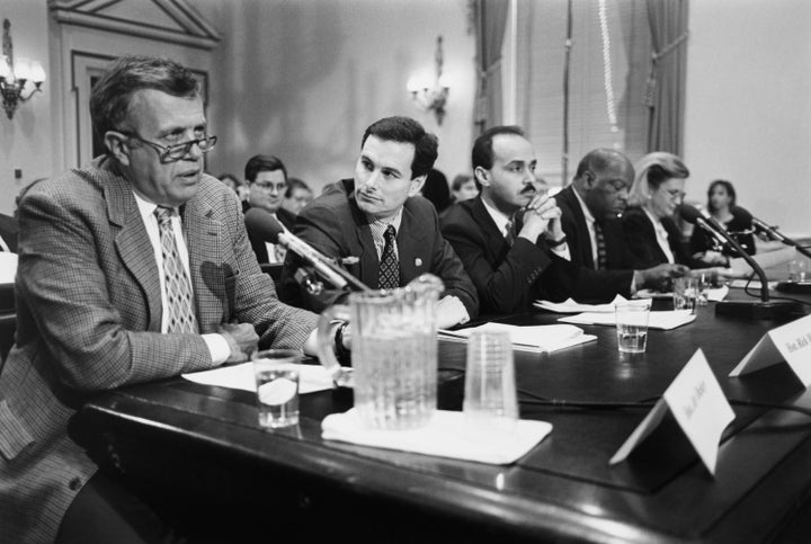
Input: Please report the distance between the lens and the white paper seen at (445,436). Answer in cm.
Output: 172.0 centimeters.
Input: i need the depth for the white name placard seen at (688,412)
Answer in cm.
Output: 164.8 centimeters.
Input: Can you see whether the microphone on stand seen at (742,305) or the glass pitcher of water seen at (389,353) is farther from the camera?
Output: The microphone on stand.
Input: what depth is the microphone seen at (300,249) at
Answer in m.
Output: 1.920 meters.
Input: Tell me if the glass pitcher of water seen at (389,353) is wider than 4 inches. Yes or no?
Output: Yes.
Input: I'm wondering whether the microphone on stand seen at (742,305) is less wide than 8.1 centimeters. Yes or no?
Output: No.
